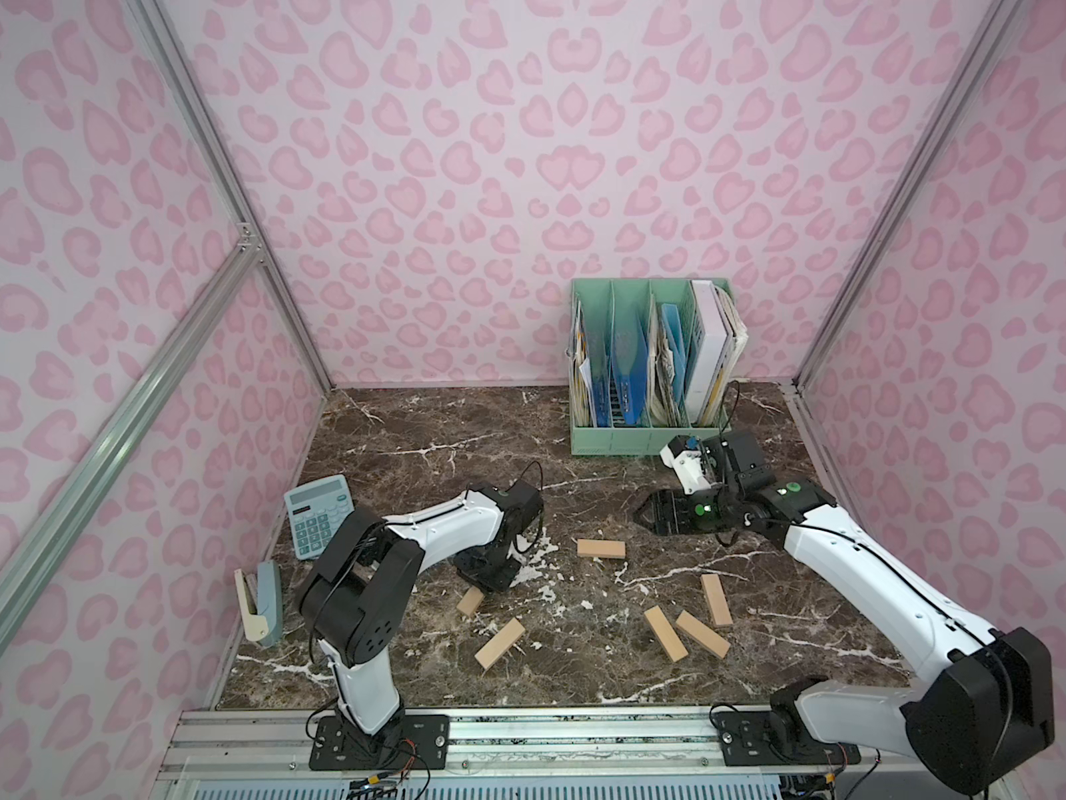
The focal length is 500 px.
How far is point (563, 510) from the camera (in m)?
1.012
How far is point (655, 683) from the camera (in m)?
0.804
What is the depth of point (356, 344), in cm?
118.6
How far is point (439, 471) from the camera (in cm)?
107.6
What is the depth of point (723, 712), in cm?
76.9
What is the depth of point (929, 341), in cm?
88.2
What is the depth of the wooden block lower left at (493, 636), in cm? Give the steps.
Actual span ≈ 8.7 cm
Edges: (474, 655), (512, 616)
Apparent span = √((512 − 474)² + (655 − 616)²) = 54 px
Distance = focal length × actual span ÷ apparent span = 500 × 8.7 ÷ 54 = 80.6 cm
